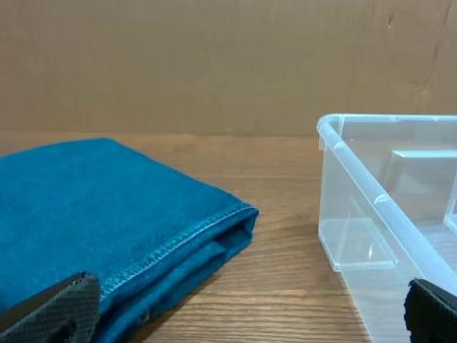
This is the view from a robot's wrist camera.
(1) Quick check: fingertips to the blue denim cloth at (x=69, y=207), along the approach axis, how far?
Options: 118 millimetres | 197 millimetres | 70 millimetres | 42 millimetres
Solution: 197 millimetres
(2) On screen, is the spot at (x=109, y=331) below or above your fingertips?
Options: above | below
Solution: below
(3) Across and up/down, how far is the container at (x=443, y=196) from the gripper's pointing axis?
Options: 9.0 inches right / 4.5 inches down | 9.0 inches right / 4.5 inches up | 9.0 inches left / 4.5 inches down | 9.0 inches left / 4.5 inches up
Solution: 9.0 inches right / 4.5 inches down
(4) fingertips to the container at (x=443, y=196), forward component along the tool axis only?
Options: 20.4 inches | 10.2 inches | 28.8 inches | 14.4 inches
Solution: 10.2 inches
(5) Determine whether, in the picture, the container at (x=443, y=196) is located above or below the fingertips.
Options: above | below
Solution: above
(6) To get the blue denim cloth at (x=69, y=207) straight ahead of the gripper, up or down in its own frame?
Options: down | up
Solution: down
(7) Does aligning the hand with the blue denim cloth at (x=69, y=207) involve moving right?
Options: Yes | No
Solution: No
